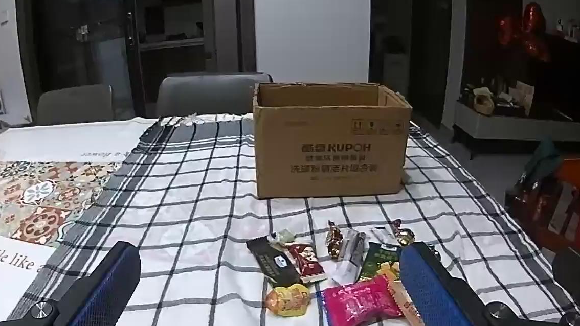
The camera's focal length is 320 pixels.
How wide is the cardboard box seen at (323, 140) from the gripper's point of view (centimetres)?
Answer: 22.7 cm
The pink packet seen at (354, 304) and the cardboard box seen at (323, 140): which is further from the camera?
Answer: the cardboard box
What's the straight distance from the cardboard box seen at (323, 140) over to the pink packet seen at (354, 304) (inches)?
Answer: 9.3 in
